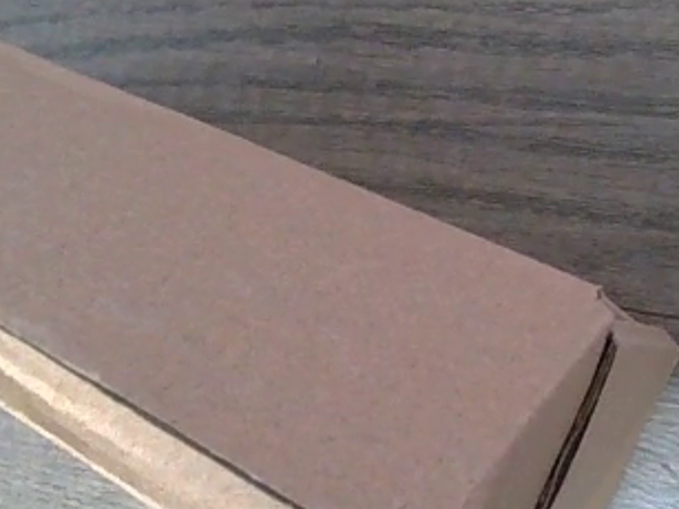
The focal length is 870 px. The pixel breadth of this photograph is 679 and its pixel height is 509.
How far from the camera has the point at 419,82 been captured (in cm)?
21.6

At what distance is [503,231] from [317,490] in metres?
0.122

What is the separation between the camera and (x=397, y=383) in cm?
10.3

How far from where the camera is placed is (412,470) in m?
0.094

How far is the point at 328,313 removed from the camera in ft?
0.375

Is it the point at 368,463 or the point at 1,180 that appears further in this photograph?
the point at 1,180

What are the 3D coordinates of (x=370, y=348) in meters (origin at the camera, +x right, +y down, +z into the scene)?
(0.004, 0.012, 0.108)

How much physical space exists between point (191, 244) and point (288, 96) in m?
0.114

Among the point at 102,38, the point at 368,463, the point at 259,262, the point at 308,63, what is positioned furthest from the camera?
the point at 102,38

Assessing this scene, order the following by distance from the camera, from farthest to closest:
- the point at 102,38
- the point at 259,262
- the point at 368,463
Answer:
the point at 102,38, the point at 259,262, the point at 368,463

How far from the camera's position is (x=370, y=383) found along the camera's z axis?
0.104 meters

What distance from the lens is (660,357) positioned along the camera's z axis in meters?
0.174

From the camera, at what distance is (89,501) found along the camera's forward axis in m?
0.256

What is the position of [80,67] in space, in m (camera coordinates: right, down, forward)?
(-0.075, -0.055, 0.266)

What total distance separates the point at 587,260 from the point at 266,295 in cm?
10.1

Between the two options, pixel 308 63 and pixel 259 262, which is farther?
pixel 308 63

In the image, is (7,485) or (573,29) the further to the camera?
(7,485)

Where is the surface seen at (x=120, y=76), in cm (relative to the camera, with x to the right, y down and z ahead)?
(-6.2, -5.1, 25.9)

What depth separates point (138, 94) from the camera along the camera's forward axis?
0.256 m

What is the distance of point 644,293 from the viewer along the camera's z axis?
0.615ft

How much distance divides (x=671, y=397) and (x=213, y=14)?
158 mm

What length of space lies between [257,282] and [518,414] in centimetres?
4.1
